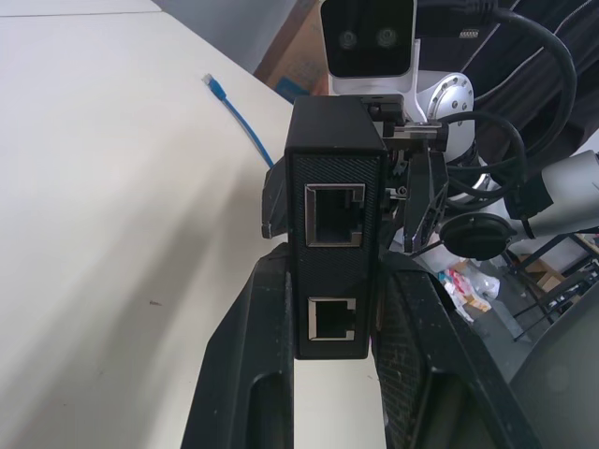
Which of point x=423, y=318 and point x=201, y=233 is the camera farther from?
point x=201, y=233
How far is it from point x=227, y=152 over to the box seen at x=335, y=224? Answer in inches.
12.6
